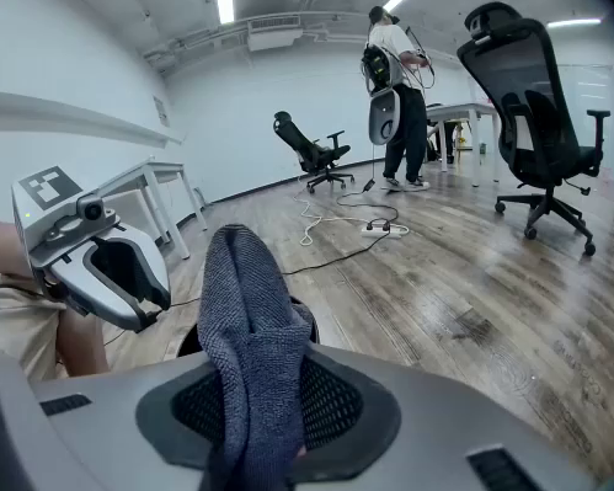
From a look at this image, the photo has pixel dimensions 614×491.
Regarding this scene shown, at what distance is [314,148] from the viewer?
215.4cm

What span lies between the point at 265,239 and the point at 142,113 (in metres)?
2.48

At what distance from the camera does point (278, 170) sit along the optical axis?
358.0 centimetres

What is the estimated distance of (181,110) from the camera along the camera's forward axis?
2.55 m

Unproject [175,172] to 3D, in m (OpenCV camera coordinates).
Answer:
(-1.249, -0.734, 1.467)

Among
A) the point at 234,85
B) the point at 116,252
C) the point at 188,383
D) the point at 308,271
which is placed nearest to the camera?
the point at 188,383

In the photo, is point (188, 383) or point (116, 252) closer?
point (188, 383)

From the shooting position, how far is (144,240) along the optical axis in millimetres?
149

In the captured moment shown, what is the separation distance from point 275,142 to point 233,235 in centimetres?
385.9

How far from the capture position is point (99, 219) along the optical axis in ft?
0.38

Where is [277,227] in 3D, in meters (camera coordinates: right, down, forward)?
(-0.229, -0.146, 1.445)

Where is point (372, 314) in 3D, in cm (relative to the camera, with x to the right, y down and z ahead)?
(20.7, 21.0, 55.8)

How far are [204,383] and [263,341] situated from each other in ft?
0.10

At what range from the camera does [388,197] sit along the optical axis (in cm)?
162.5

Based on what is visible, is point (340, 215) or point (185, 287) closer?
point (185, 287)

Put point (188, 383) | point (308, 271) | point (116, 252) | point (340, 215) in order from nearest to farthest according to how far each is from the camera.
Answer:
1. point (188, 383)
2. point (116, 252)
3. point (308, 271)
4. point (340, 215)

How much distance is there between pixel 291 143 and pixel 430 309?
7.366ft

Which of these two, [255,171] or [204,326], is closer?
[204,326]

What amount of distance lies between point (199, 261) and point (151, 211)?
1.23 m

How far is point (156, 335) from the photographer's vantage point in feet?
1.79

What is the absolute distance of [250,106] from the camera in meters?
2.94

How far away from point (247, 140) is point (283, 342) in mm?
3873

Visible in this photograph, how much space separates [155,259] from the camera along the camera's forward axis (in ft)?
0.46
